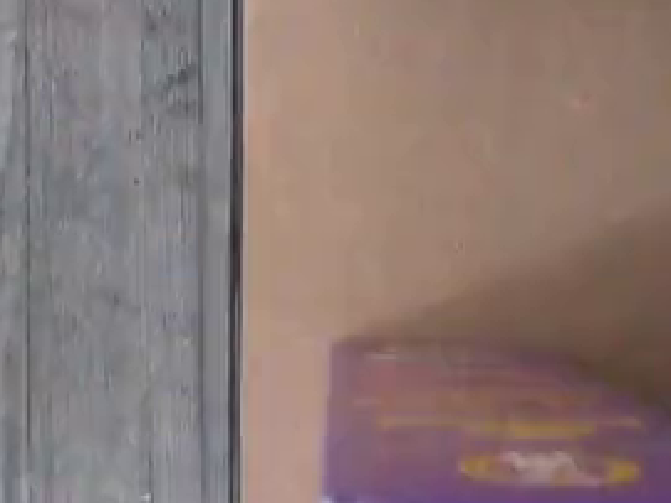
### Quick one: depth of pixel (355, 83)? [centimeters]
33.8 cm, roughly.

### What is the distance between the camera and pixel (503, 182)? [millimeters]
It's roughly 338 mm from the lens.

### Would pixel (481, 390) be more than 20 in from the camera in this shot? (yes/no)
No

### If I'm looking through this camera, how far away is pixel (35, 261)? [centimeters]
I'd estimate 40.7 cm.

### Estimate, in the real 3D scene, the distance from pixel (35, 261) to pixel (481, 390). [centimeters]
Just about 20.1 cm.

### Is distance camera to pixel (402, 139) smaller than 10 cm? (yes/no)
No

